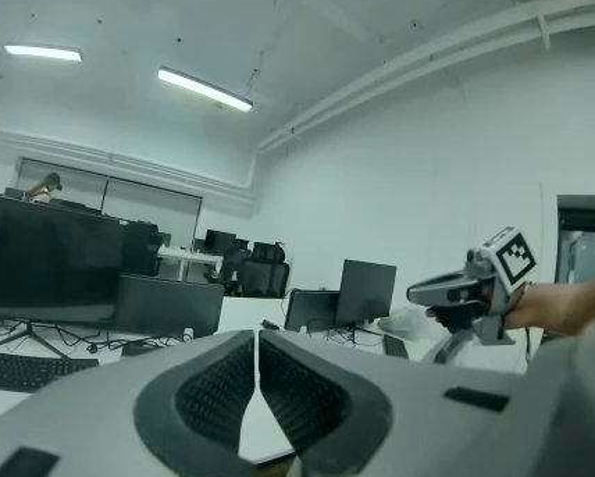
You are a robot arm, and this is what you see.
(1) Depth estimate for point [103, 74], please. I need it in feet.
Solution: 6.0 feet.
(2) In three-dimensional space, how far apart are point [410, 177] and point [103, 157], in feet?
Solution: 13.3 feet.
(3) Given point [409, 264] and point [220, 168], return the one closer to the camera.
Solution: Point [409, 264].
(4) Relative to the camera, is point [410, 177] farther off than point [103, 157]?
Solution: No.
